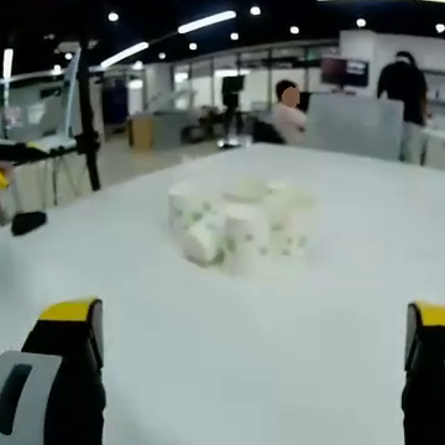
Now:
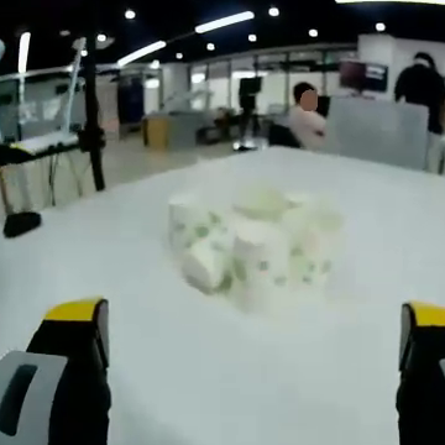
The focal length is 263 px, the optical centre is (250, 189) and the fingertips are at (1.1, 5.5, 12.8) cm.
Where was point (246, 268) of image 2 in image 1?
[235, 241]
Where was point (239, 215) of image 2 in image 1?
[228, 201]
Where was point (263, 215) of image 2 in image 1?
[250, 200]
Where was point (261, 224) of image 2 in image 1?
[247, 206]
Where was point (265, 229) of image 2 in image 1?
[249, 209]
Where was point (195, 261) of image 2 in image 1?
[194, 239]
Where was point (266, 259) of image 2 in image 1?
[251, 233]
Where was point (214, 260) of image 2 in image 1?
[209, 237]
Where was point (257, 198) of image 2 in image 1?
[245, 187]
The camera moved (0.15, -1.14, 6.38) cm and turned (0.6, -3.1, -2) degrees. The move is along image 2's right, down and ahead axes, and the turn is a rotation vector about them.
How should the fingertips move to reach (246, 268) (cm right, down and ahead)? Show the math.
Match in image 1: (235, 241)
Lens distortion: too large to triangulate
Estimated depth: about 24.3 cm
Right of the camera: about -0.4 cm
Down from the camera: about 7.6 cm
Offset = (right, down, depth) - fingertips = (-0.4, 7.6, 24.3) - (1.1, 5.5, 12.8) = (-1.5, 2.1, 11.5) cm
Between the fingers? no
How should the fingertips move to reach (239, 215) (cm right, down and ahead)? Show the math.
Match in image 1: (228, 201)
Lens distortion: small
Without the rotation = (228, 201) rotated by (-0.6, 3.1, 2) degrees = (242, 203)
Parallax in y = 203 - 215 = -12 px
Pixels from centre = 203 - 189 = 14 px
Depth = (focal length * move down - pixels from centre * move ahead) / parallax = (263 * (-1.14) - 14 * 6.38) / (-12) = (-299.82 - 89.32) / (-12) = -389.14 / (-12) = 32.4 cm
Right of the camera = (x - centre x) * depth / focal length = (239 - 250) * 32.4 / 263 = -1.4 cm
Down from the camera = (y - centre y) * depth / focal length = (215 - 189) * 32.4 / 263 = 3.2 cm
Offset = (right, down, depth) - fingertips = (-1.4, 3.2, 32.4) - (1.1, 5.5, 12.8) = (-2.5, -2.3, 19.6) cm
Between the fingers? no
